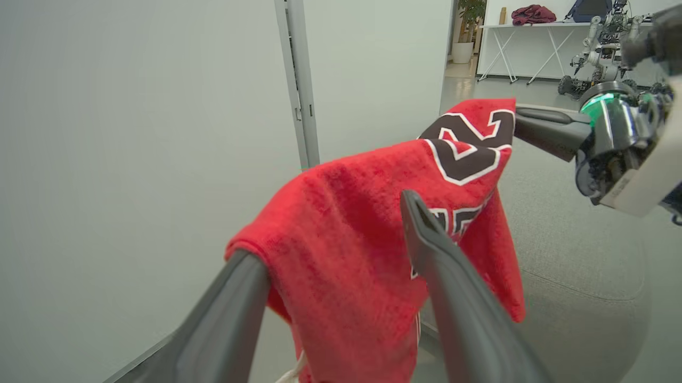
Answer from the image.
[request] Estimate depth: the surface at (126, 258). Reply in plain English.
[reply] The camera sees the surface at (126, 258) at a depth of 495 millimeters.
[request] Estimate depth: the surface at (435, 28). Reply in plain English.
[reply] The camera sees the surface at (435, 28) at a depth of 1203 millimeters.
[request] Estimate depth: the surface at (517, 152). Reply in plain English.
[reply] The camera sees the surface at (517, 152) at a depth of 677 millimeters.
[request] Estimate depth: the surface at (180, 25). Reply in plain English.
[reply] The camera sees the surface at (180, 25) at a depth of 459 millimeters.
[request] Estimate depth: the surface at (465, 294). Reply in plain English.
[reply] The camera sees the surface at (465, 294) at a depth of 64 millimeters.
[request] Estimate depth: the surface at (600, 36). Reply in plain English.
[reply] The camera sees the surface at (600, 36) at a depth of 2322 millimeters.
